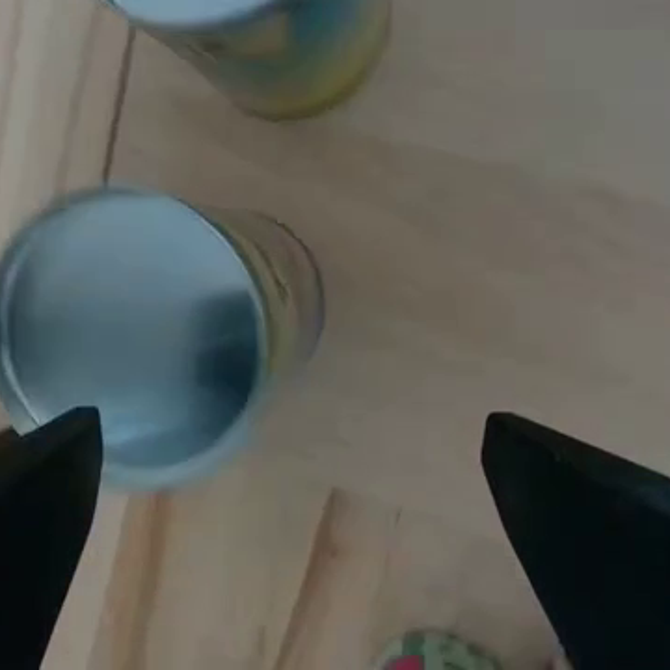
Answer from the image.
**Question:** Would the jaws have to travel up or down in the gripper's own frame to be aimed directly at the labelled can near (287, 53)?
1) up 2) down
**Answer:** 1

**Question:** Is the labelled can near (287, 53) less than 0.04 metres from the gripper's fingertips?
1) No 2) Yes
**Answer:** 1

